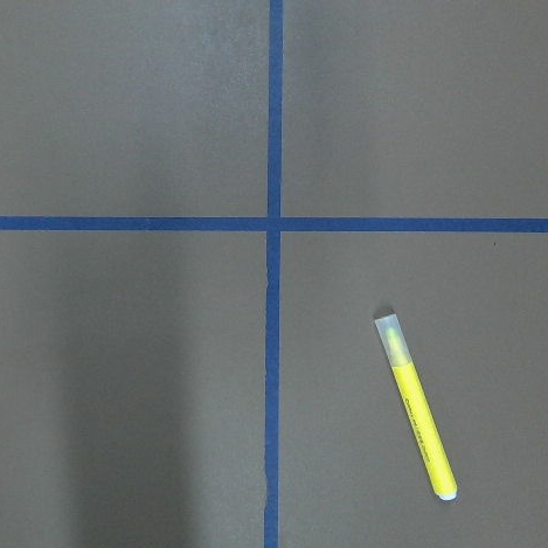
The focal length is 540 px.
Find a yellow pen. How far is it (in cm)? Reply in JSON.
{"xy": [389, 330], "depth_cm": 38.5}
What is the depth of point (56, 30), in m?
0.410
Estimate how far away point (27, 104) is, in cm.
40.8
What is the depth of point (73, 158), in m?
0.406
